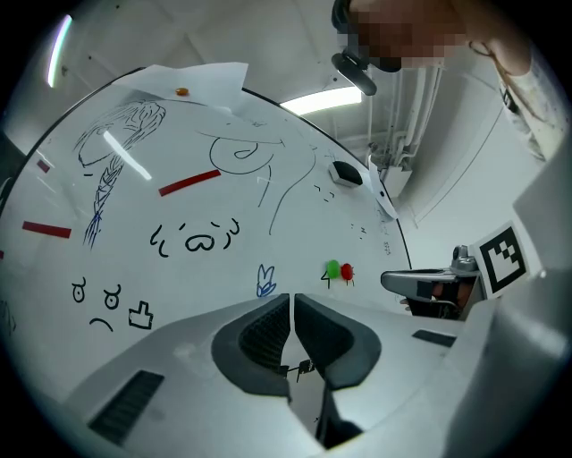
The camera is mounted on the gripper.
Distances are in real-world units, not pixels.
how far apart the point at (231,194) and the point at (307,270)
148 mm
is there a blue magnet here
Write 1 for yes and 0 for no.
0
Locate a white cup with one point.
not in the image
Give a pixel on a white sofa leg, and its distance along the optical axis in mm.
not in the image
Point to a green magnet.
(332,269)
